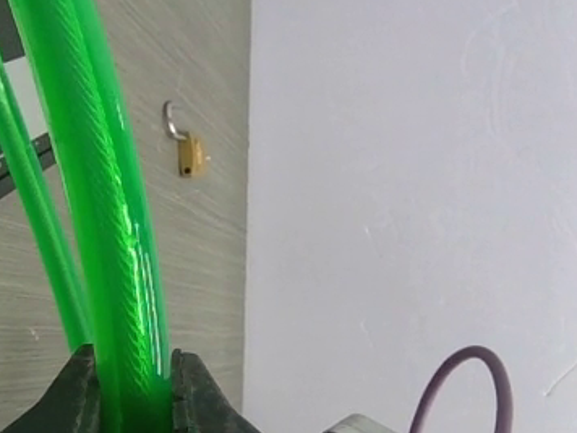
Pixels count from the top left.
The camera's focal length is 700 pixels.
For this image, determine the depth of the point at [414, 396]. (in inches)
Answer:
30.1 in, roughly.
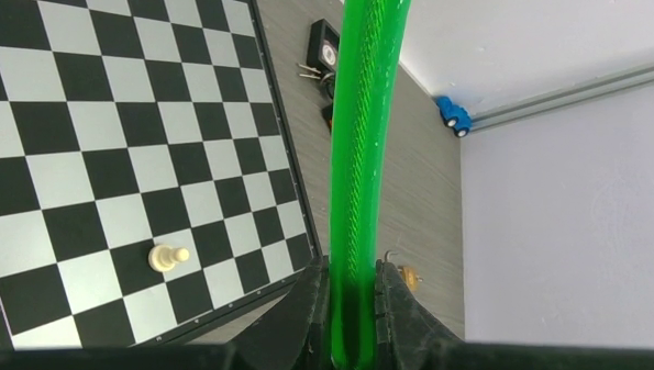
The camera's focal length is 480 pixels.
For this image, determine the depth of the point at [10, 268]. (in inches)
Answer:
11.6 in, roughly.
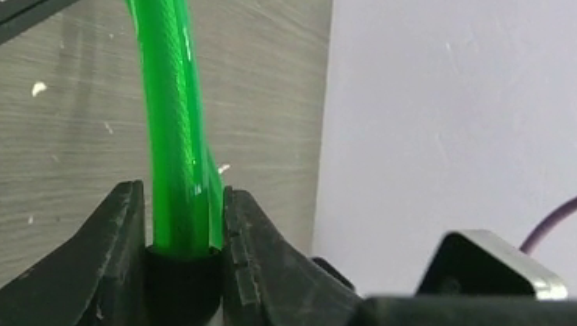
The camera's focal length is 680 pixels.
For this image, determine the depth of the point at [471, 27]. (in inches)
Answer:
30.6 in, roughly.
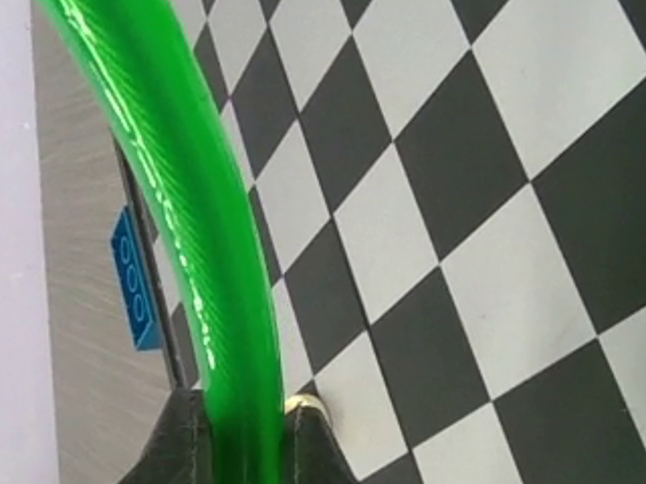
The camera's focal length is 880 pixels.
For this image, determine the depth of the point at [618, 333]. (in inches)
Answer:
6.6 in, roughly.
